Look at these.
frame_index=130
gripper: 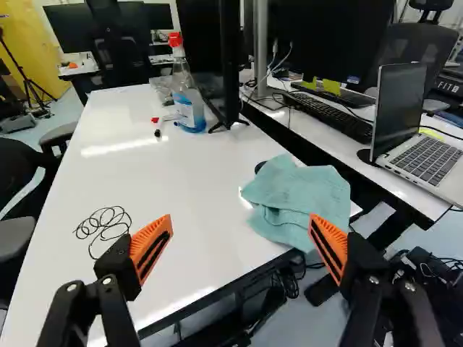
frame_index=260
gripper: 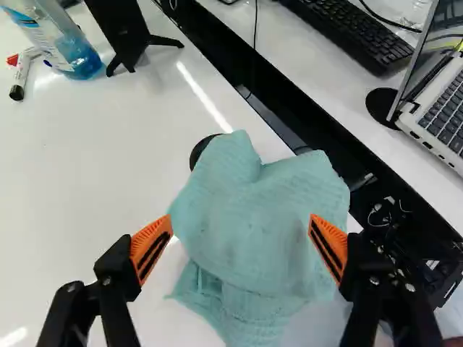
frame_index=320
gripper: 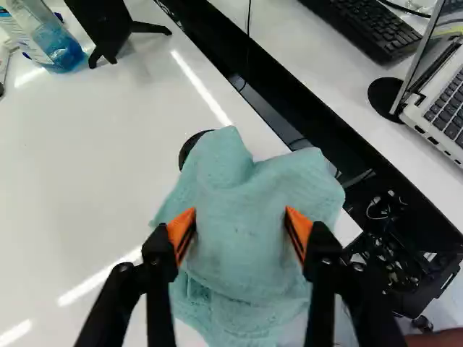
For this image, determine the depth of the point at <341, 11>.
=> 29.1 cm
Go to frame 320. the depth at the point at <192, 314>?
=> 17.0 cm
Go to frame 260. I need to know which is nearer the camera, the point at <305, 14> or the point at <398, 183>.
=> the point at <398, 183>
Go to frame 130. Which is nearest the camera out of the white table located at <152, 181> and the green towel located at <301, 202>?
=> the green towel
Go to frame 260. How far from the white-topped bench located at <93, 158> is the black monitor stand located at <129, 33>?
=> 18.5 cm
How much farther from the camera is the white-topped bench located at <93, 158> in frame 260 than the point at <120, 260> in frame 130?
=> 14.6 cm
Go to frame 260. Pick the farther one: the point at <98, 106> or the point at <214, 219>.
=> the point at <98, 106>
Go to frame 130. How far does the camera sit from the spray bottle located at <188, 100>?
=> 52.2 cm
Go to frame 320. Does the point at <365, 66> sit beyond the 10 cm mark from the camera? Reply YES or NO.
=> YES
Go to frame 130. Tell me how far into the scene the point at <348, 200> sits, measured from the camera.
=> 34.3 cm
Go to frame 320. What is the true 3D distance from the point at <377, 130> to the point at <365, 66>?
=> 12.8 cm
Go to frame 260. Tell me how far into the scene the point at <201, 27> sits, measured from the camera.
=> 40.8 cm
